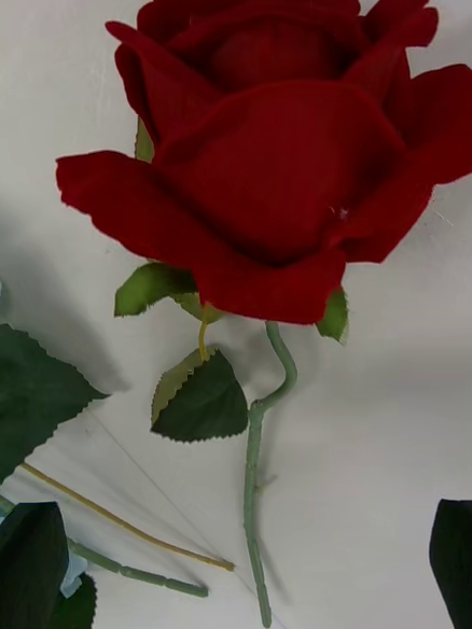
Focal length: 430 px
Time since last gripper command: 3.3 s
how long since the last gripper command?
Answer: 3.3 s
How far does the red rose at (276, 164) sit from the green stem at (254, 477)?
Answer: 17.5 centimetres
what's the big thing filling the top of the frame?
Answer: It's a red rose that looks artificial.
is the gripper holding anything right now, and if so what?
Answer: No, it's holding nothing
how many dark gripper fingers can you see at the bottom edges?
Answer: Two
Estimate the extra distance from the camera to the green stem at (254, 477) compared with the point at (105, 249).
Answer: 3.9 centimetres
Compare the red rose at (276, 164) with the point at (421, 589): which one is closer to the camera?
Answer: the red rose at (276, 164)
The point at (116, 269) vs the point at (351, 551): is the first one nearer the camera? Write 1 for yes and 0 for no.
Answer: 1
